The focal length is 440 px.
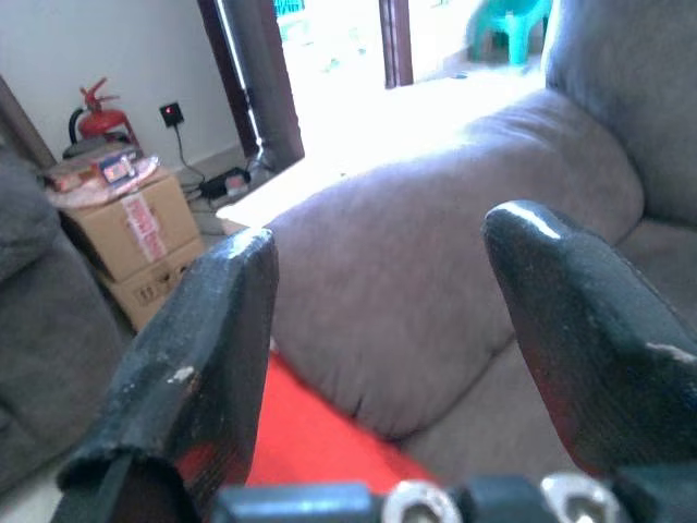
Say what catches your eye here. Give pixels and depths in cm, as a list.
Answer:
- pillow (316, 446): 40.0 cm
- armrest (436, 295): 43.1 cm

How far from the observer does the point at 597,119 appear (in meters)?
0.646

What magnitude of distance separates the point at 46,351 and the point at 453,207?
0.781m

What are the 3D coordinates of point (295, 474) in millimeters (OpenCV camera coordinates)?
(-44, 198, 394)

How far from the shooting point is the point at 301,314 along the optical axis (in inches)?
16.58

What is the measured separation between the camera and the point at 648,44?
581mm

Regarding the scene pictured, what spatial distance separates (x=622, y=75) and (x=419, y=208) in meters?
0.386

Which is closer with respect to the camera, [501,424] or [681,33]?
[501,424]

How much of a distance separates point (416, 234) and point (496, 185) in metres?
0.138

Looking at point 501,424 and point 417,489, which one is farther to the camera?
point 501,424

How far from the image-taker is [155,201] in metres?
1.035

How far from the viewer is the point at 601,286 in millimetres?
62

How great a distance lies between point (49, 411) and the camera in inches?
33.07

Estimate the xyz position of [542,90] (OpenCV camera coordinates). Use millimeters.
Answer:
(328, -270, 718)

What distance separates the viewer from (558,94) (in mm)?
694

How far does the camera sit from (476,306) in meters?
0.445

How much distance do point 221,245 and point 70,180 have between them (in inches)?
45.99

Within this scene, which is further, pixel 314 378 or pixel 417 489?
pixel 314 378
